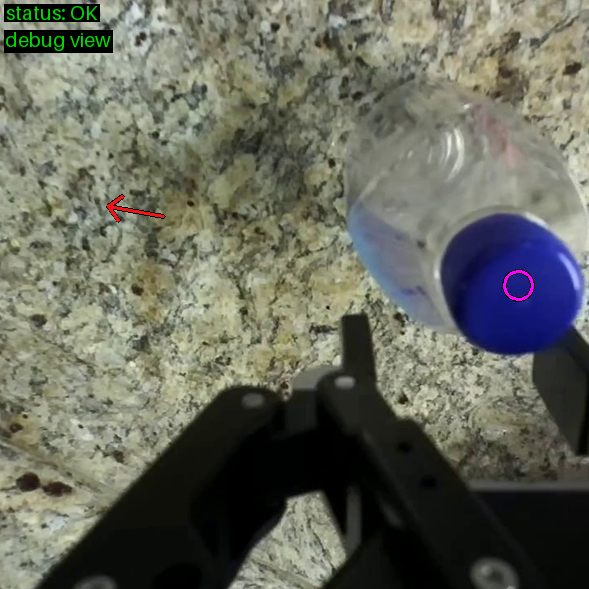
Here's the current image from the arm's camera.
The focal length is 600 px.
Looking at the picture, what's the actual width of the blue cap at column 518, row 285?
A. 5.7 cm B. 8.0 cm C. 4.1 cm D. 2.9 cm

D

